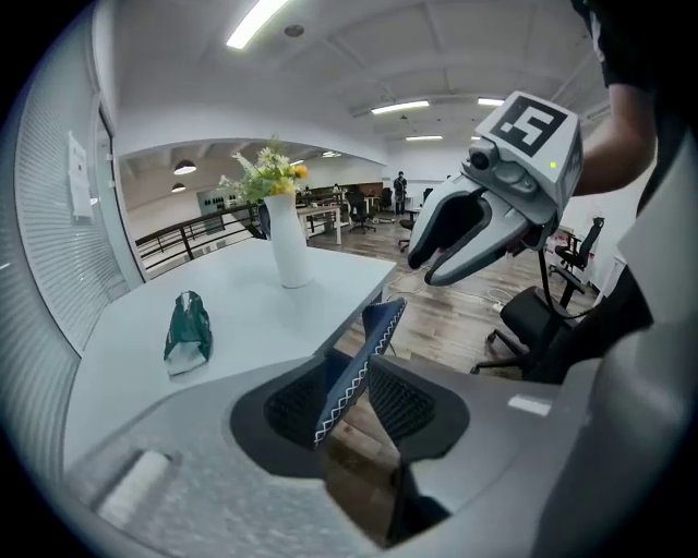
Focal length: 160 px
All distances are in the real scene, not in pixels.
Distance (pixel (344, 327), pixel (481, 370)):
1.11 m
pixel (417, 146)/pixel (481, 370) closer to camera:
pixel (481, 370)
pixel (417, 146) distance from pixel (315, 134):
3.37 m
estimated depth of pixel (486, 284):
1.58 m
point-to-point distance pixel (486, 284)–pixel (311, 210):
2.71 m
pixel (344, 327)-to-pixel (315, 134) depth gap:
2.60 m
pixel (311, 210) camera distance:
2.56 m
